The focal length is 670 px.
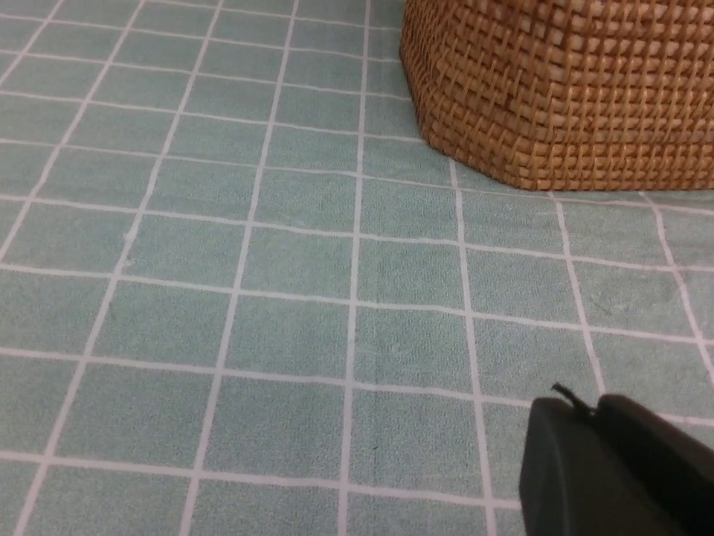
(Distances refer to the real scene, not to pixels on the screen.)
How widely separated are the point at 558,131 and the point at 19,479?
0.262 meters

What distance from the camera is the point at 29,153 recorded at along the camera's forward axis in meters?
0.317

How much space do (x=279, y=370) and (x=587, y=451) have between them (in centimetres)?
16.5

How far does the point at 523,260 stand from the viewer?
0.308m

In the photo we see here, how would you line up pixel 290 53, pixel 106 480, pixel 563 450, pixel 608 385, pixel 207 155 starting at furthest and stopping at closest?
pixel 290 53 → pixel 207 155 → pixel 608 385 → pixel 106 480 → pixel 563 450

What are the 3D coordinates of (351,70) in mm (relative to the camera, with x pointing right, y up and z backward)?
(-4, 119, -408)

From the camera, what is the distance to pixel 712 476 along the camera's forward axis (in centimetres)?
8.9

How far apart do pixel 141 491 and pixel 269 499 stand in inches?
1.58

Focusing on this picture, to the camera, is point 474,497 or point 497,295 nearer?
point 474,497

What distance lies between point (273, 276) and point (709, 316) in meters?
0.187

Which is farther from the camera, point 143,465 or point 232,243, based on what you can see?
point 232,243

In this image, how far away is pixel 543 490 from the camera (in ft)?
0.341

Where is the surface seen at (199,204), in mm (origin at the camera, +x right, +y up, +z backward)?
(-73, 29, -307)

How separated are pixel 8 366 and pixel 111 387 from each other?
0.125 feet

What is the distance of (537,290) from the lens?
29.5 centimetres

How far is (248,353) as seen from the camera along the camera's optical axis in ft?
0.823

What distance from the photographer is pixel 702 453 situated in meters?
0.097

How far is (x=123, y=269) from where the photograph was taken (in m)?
0.272

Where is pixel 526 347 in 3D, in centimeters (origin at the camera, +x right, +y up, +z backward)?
(6.7, -3.2, -27.1)

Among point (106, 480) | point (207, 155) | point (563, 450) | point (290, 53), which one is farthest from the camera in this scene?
point (290, 53)

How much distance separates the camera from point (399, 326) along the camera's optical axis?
0.886 ft

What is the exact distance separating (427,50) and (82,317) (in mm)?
217

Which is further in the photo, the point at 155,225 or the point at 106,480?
the point at 155,225
